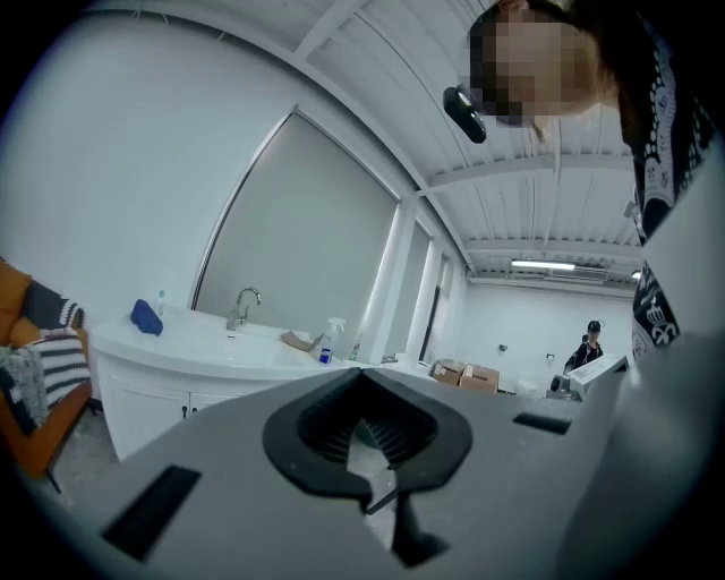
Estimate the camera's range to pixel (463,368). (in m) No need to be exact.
2.49 meters
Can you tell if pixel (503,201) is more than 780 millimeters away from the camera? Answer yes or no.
Yes
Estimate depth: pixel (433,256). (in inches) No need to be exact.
109 inches
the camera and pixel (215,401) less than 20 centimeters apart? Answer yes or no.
No
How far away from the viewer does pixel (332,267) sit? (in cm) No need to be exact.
153 centimeters
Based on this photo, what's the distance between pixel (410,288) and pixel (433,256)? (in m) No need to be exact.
0.79 meters
